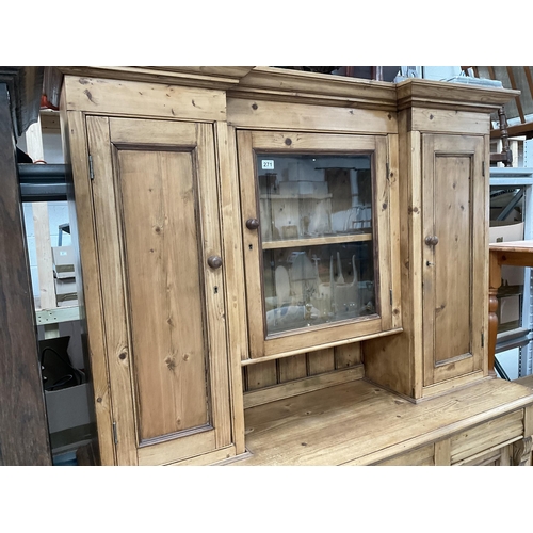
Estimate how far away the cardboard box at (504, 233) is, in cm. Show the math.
Edge pixels: (488, 232), (523, 231)
Real span: about 20.6 cm
Span in pixels = sqrt((523 - 488)^2 + (232 - 231)^2) = 35 px
Focal length: about 410 px
Distance = focal length * real span / span in pixels = 410 * 20.6 / 35 = 241.3 cm
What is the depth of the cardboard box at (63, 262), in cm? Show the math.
Edge pixels: (62, 246), (65, 279)
Real span: about 14.9 cm
Span in pixels = sqrt((65 - 62)^2 + (279 - 246)^2) = 33 px
Distance = focal length * real span / span in pixels = 410 * 14.9 / 33 = 185.1 cm
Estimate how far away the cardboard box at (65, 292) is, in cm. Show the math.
Edge pixels: (65, 278), (67, 302)
Real span: about 10.8 cm
Span in pixels = sqrt((67 - 65)^2 + (302 - 278)^2) = 24 px
Distance = focal length * real span / span in pixels = 410 * 10.8 / 24 = 184.5 cm
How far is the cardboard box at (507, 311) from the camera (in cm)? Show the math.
Edge pixels: (509, 296), (509, 323)
Real span: about 16.6 cm
Span in pixels = 323 - 296 = 27 px
Distance = focal length * real span / span in pixels = 410 * 16.6 / 27 = 252.1 cm
